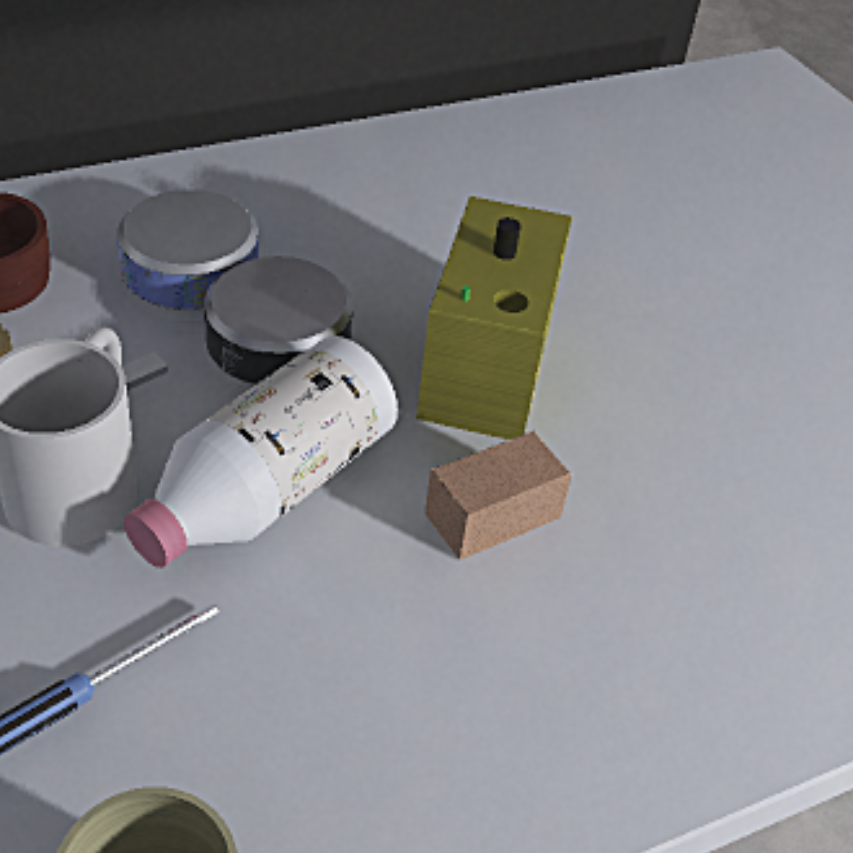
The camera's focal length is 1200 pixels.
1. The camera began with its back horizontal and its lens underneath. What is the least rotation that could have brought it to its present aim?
About 45°.
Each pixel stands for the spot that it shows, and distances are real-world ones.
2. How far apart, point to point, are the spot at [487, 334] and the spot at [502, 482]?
About 8 cm.
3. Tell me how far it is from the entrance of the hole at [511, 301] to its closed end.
About 1 cm.
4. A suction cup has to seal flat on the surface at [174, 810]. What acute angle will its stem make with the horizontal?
About 5°.
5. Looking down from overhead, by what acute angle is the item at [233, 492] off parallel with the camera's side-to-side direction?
About 51°.
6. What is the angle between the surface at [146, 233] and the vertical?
About 90°.
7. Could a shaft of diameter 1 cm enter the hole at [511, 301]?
Yes.
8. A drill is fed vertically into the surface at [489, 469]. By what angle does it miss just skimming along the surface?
About 90°.
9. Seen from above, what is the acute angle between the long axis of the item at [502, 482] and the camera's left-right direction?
About 31°.
